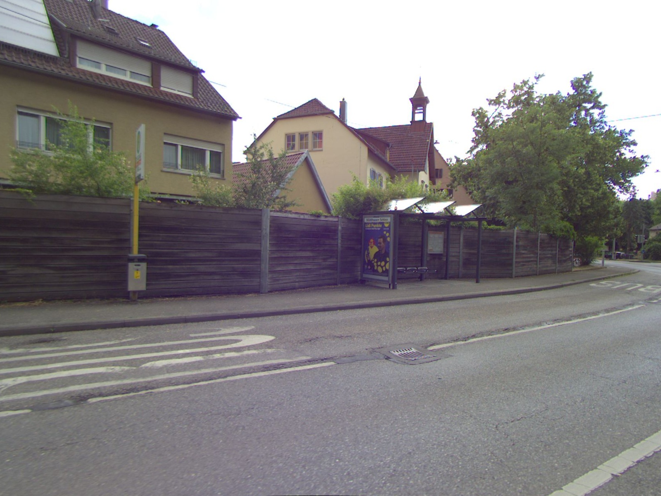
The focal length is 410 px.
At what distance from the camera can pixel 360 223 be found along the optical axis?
13310 mm

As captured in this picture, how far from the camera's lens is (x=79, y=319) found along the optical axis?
20.9 feet

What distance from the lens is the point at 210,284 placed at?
956 cm

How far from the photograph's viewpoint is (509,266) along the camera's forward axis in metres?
18.0

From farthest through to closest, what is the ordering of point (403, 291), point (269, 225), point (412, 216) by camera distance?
point (412, 216)
point (403, 291)
point (269, 225)

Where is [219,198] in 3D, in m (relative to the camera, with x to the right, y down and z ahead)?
(-2.80, -1.20, 10.19)

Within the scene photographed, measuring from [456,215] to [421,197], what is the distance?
1870 mm

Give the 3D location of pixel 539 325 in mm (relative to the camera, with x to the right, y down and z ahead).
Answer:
(4163, 1491, 8244)

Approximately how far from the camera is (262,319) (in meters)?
7.58

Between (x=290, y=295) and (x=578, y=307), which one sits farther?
(x=578, y=307)

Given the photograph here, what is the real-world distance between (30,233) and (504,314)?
991 cm

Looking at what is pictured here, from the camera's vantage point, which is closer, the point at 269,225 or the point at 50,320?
the point at 50,320

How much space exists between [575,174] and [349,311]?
24.3 m

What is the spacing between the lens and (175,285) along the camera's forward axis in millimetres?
9108

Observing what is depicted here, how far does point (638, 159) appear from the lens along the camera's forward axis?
148ft

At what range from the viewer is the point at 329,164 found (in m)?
30.9

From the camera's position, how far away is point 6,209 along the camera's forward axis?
24.3 feet

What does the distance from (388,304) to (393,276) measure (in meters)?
5.10

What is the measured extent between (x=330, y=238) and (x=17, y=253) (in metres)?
7.75

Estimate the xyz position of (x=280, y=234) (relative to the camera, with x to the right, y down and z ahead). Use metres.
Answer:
(-1.34, -0.33, 10.77)

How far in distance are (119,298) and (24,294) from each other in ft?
5.35

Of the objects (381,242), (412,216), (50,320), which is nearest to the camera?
(50,320)

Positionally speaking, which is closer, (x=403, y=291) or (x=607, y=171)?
(x=403, y=291)
